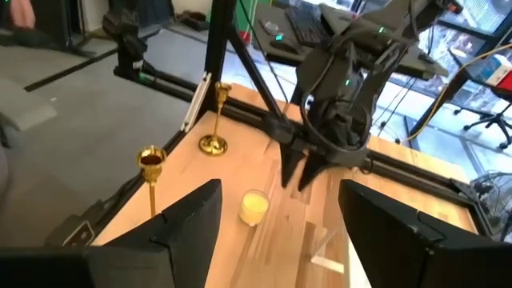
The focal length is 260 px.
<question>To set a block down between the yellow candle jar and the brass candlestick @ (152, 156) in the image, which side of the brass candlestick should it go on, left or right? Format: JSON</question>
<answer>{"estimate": "right"}</answer>
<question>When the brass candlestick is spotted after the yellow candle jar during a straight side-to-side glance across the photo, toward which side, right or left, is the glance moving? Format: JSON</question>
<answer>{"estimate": "left"}</answer>
